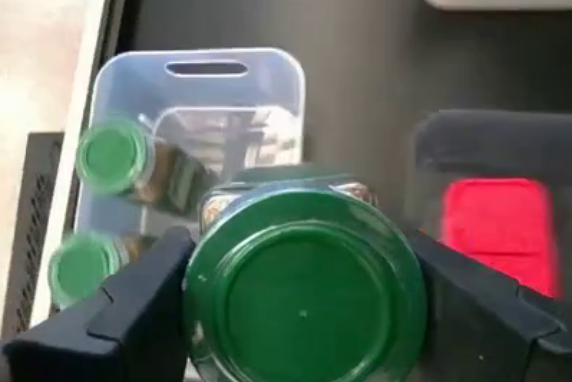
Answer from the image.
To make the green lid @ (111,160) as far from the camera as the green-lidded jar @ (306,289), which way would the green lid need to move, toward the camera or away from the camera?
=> toward the camera
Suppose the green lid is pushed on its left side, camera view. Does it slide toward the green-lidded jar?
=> yes
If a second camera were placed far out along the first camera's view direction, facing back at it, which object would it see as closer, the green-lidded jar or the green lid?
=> the green lid
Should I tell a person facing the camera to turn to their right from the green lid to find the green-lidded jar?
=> no
